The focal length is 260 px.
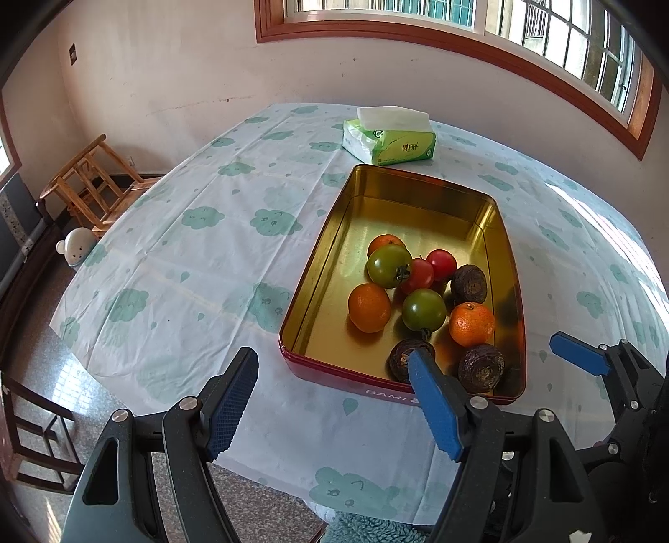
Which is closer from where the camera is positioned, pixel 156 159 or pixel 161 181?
pixel 161 181

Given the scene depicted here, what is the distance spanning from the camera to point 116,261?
26.0cm

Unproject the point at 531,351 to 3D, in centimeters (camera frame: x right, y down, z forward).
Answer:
(19.7, 6.7, 19.3)

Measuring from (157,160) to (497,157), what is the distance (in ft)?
5.95

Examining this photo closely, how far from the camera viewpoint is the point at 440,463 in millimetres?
146

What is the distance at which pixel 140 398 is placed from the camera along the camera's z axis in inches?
6.58

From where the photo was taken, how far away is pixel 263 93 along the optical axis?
793 millimetres

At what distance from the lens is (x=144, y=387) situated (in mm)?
174

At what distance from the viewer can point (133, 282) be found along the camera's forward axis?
24.0 cm

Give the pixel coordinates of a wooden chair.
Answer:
(90,184)

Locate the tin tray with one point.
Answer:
[310, 288]

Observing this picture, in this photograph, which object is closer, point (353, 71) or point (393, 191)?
point (393, 191)

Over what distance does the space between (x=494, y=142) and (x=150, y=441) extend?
0.77m

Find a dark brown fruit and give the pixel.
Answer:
(404, 355)

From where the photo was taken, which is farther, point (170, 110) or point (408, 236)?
point (170, 110)

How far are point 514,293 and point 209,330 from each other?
27.0 centimetres

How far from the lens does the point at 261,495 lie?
54.7cm

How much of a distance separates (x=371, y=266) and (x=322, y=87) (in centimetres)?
86.7

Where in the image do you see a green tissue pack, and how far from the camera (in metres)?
[389, 140], 0.336 metres

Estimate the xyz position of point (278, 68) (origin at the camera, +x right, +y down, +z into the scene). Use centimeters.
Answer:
(-20.1, -80.2, 69.4)

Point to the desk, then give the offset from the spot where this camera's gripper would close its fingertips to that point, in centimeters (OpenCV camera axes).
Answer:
(188, 259), offset (-16.3, -6.2, 12.8)

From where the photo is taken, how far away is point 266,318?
0.716 feet
